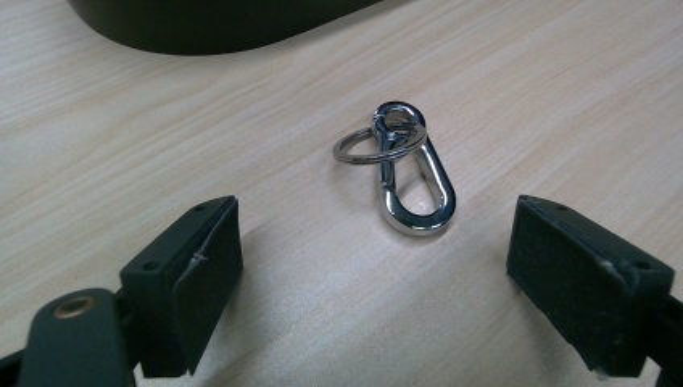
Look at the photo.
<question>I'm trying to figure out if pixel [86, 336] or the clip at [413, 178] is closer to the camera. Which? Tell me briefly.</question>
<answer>Pixel [86, 336] is closer.</answer>
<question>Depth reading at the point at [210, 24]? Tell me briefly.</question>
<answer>Roughly 5.3 inches from the viewpoint.</answer>
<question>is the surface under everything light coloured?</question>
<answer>yes, it's a pale surface with a wood grain look.</answer>
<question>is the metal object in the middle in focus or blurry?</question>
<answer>it's reasonably sharp, though the image is a bit grainy.</answer>
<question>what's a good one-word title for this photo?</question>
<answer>carabiner</answer>
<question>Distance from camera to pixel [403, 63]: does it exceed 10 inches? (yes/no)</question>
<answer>no</answer>
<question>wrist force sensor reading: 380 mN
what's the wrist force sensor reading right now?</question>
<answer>380 mN</answer>
